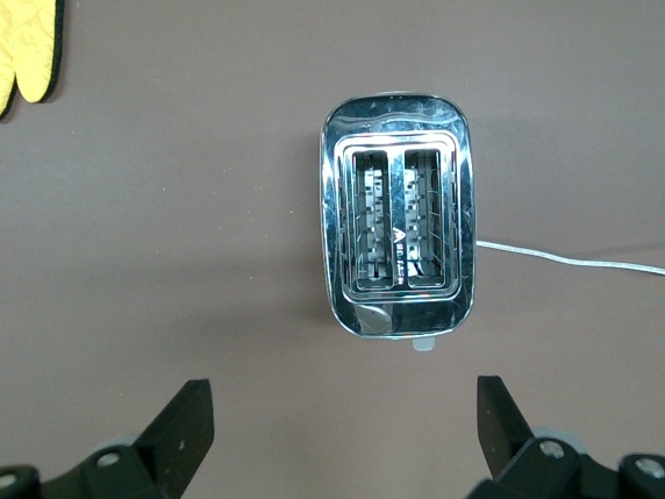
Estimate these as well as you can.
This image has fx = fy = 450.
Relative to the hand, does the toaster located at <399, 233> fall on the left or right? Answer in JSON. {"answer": "right"}
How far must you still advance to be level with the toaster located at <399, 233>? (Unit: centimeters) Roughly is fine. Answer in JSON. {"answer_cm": 30}
